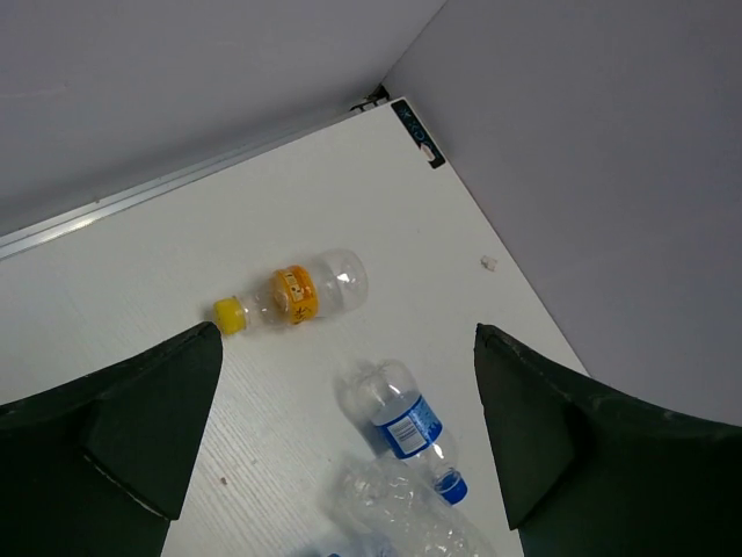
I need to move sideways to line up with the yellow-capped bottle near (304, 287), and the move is 0.05 meters to the left.
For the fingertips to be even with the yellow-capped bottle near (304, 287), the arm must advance 0.18 meters.
